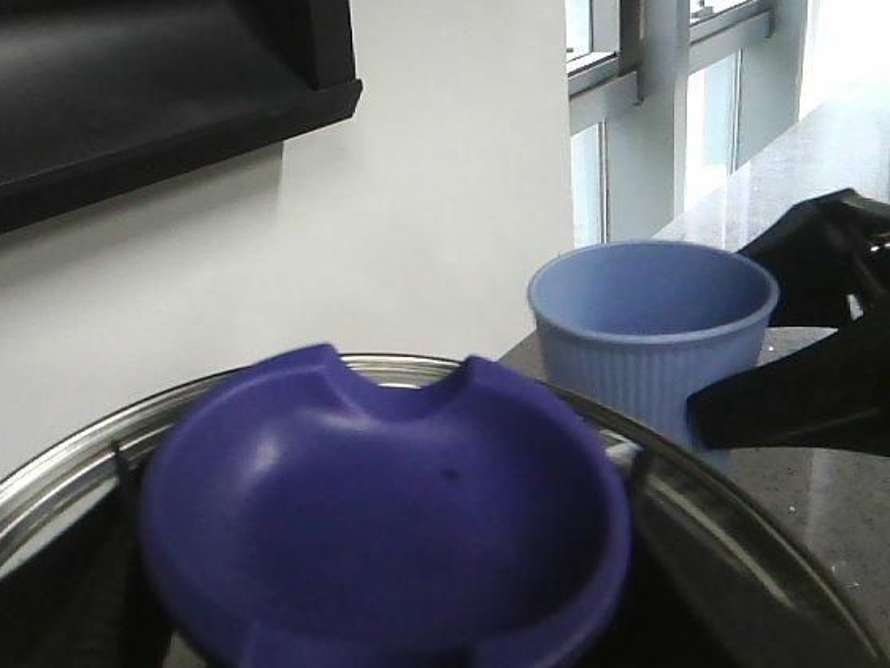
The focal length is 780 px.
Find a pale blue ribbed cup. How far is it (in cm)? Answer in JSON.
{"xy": [644, 321], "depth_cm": 34.0}
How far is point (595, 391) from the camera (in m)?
0.297
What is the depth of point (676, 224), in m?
1.041
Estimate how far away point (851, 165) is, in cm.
114.6
